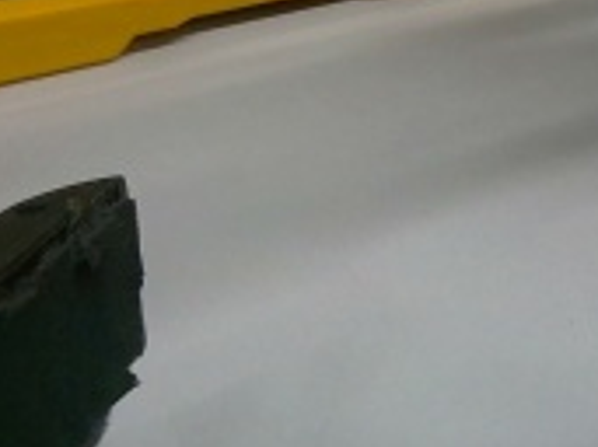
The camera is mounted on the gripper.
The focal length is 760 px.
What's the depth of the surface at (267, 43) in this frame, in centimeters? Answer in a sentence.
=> The surface at (267, 43) is at a depth of 30.0 cm.
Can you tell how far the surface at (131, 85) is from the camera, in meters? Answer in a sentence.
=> From the lens, the surface at (131, 85) is about 0.277 m away.
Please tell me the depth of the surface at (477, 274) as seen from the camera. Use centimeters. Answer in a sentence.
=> Looking through the camera, the surface at (477, 274) is about 21.1 cm away.
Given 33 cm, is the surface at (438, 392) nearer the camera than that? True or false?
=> true
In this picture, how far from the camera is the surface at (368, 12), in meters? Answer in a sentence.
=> The z-distance from the camera to the surface at (368, 12) is 0.322 m.
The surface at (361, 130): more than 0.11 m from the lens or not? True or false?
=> true
